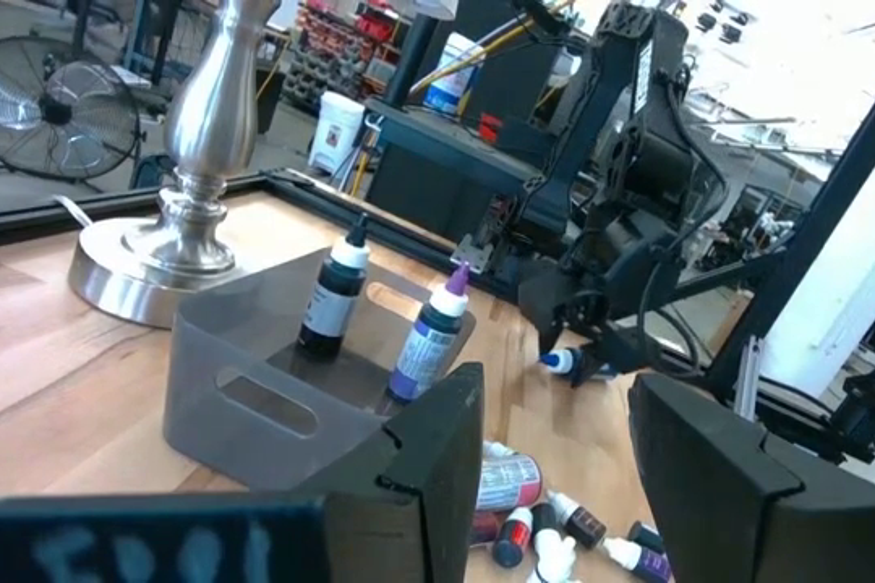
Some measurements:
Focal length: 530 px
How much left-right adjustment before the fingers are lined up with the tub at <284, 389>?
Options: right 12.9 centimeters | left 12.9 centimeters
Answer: left 12.9 centimeters
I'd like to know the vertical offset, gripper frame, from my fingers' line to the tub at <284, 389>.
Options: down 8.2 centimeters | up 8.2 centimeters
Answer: down 8.2 centimeters
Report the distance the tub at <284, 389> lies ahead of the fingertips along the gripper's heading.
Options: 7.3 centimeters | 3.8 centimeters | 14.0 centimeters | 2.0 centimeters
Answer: 14.0 centimeters
